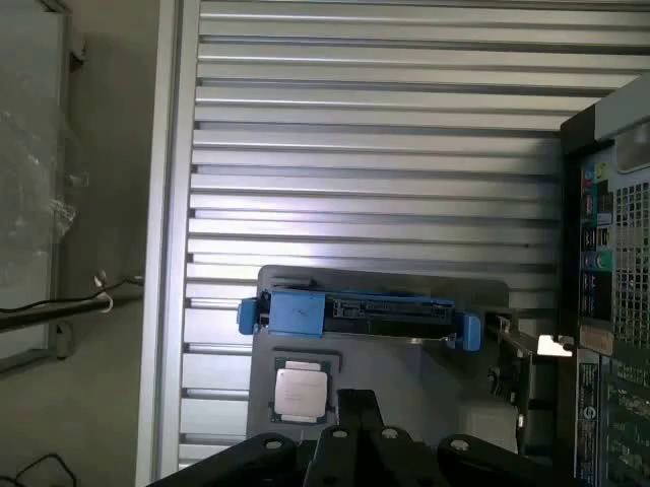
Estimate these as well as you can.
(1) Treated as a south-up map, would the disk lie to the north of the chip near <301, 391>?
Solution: no
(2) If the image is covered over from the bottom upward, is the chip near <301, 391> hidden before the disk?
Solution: yes
